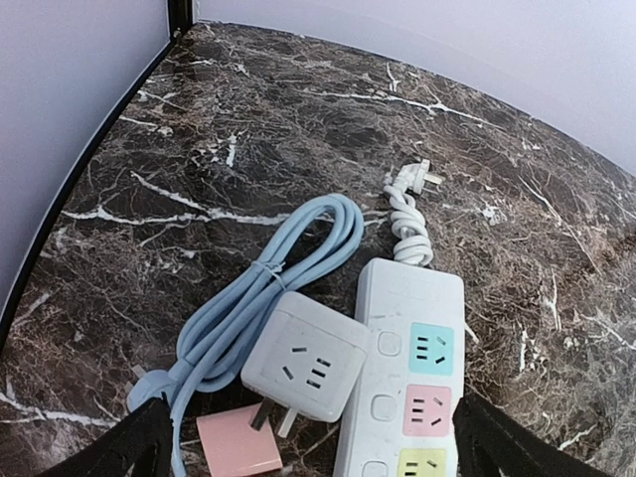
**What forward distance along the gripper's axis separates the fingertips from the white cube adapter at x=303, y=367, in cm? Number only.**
6.3

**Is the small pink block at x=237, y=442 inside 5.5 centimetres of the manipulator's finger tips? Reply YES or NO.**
NO

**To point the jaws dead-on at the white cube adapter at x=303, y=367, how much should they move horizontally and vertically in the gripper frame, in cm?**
0.6 to the left, then 4.0 down

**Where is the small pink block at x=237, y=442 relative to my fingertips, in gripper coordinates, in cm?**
4.3 to the left, then 8.3 down, then 4.2 forward

